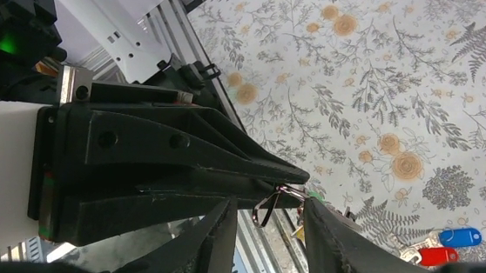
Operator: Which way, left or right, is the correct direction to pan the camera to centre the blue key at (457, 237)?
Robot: right
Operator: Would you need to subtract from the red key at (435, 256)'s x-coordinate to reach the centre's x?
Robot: yes
